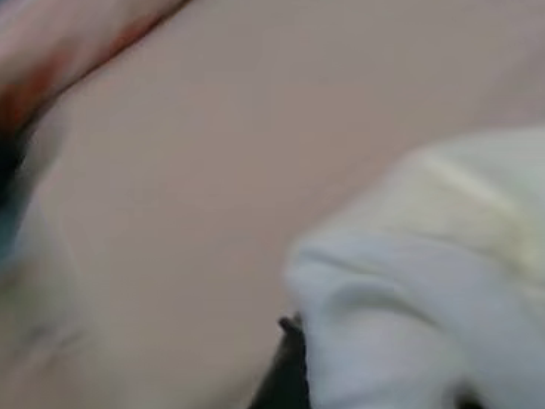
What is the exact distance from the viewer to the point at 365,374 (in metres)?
0.066

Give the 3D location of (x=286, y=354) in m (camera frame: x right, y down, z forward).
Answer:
(0.002, 0.018, 0.072)

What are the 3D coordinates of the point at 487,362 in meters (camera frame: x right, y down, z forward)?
(0.023, 0.017, 0.064)

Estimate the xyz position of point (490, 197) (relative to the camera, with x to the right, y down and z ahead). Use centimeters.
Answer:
(3.0, -0.1, 8.1)

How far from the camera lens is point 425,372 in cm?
6.4

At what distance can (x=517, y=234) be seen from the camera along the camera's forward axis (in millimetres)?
76

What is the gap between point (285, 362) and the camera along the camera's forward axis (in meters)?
0.072

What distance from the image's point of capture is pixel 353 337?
7.0 centimetres

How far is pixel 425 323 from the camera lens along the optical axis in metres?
0.069

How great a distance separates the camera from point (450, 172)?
0.087 metres

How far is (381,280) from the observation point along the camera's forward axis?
0.074m

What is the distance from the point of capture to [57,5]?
0.990 m
